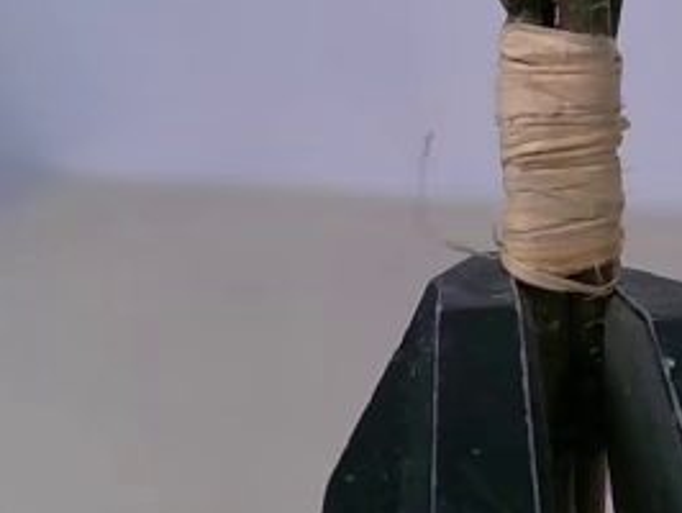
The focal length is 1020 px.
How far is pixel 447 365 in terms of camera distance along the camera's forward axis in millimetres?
74

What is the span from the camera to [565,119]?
8.8cm

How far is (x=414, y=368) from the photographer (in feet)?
0.248

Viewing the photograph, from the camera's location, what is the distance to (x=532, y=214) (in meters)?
0.090

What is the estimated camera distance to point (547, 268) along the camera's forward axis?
0.294 feet

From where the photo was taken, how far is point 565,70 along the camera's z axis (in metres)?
0.088

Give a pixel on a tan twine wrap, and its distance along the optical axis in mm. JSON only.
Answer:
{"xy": [560, 155], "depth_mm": 88}

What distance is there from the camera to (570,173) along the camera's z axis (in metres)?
0.088
